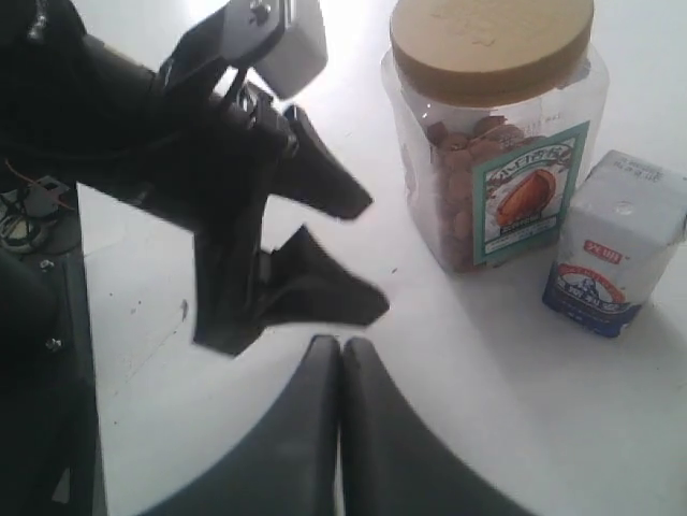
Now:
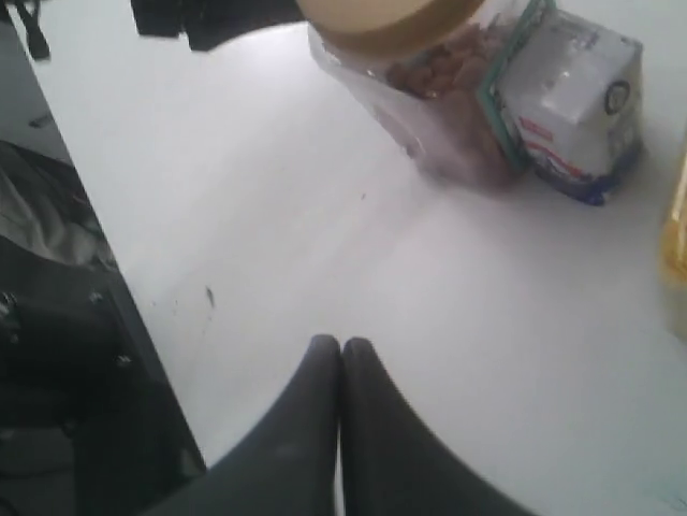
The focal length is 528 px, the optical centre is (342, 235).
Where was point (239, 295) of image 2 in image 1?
hidden
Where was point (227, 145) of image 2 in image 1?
hidden
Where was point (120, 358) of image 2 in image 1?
[53, 340]
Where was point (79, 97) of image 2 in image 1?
hidden
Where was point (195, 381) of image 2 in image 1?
[133, 395]
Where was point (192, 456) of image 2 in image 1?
[98, 482]
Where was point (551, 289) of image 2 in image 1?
[569, 421]
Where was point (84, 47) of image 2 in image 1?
[125, 21]
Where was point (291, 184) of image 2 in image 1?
[314, 226]
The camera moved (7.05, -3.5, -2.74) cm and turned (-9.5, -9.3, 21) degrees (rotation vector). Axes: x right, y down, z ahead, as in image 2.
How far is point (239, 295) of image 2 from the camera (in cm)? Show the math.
Match in image 1: hidden, so can't triangulate
Depth by eye ≈ 42.0 cm
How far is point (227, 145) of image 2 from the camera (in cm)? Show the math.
Match in image 1: hidden, so can't triangulate
Depth by eye ≈ 48.3 cm
